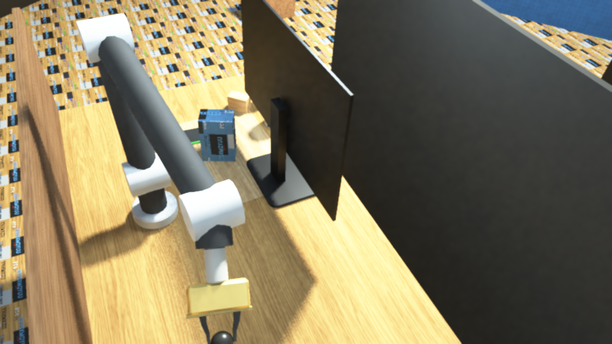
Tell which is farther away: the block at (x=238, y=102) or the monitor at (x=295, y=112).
The block, I'd say.

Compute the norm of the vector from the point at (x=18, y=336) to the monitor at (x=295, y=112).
Close to 147 cm.

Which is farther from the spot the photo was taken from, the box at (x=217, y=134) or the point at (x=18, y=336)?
The point at (x=18, y=336) sits farther back.

